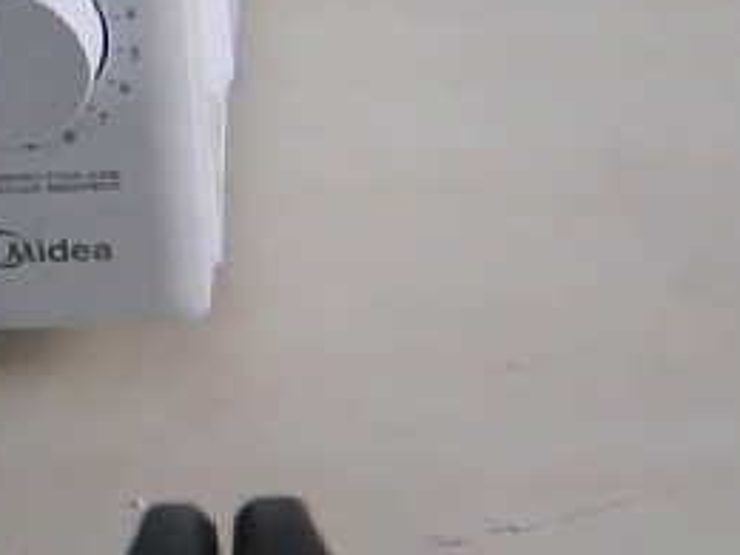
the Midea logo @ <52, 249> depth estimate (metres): 0.369
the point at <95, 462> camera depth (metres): 0.371
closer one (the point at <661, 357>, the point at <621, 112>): point at <661, 357>
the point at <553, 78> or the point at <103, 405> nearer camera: point at <103, 405>
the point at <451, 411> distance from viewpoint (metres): 0.388
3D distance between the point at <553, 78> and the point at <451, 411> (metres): 0.189
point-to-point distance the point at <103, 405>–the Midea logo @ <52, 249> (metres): 0.049
